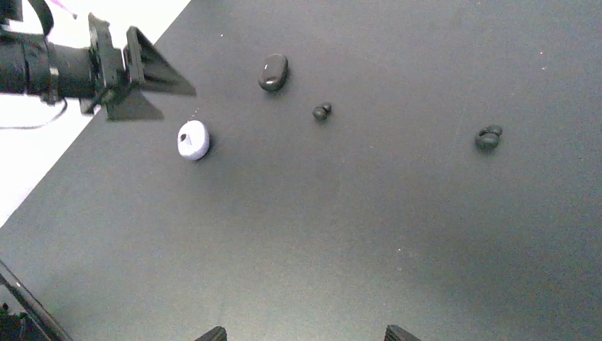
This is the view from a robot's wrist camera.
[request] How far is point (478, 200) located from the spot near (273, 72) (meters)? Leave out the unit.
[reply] 0.315
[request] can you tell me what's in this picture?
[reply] a dark tabletop with a few small rounded objects spread out on it, plus a black robot gripper reaching in from the upper left.
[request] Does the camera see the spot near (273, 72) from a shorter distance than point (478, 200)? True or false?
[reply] False.
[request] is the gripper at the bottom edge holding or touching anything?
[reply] no, it doesn't look like it's holding anything, just the tips of its fingers show at the bottom.
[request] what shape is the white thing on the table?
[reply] it's a rounded oval.
